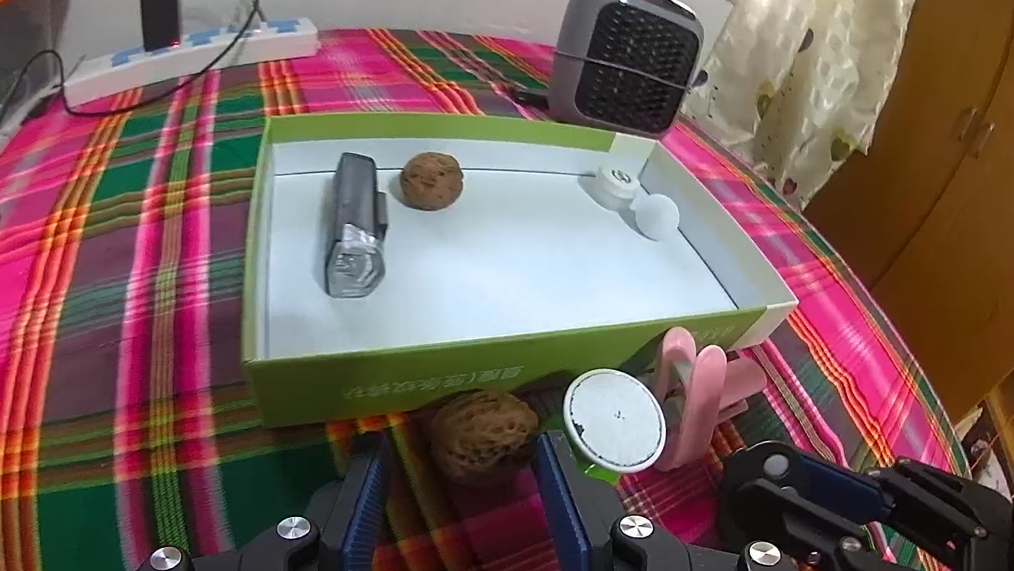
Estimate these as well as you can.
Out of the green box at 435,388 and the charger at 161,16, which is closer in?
green box
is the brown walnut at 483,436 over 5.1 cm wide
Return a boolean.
false
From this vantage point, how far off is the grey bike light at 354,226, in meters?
0.150
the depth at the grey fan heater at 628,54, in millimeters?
265
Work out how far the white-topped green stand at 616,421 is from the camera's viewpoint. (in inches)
4.7
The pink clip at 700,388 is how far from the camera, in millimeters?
128
